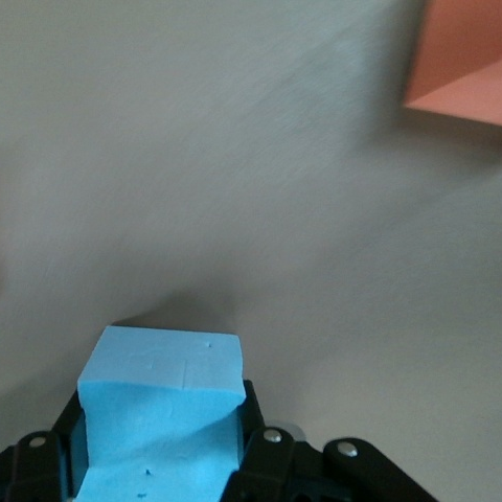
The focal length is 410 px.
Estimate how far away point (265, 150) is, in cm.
17.9
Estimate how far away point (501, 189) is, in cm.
17.8
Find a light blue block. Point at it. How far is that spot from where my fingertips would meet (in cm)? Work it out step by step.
Where the fingertips would meet: at (165, 400), depth ≈ 16.4 cm
Light blue block: at (160, 391), depth ≈ 12.8 cm
Forward = object depth - fingertip depth = 12.8 - 16.4 = -3.6 cm
Right of the fingertips ≈ 0.1 cm
Down from the fingertips ≈ -1.6 cm
Total distance = sqrt(forward^2 + right^2 + down^2) = sqrt((-3.6)^2 + 0.1^2 + (-1.6)^2) = 3.9 cm
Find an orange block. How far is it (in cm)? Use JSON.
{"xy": [469, 65], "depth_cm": 13.6}
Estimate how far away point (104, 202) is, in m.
0.184
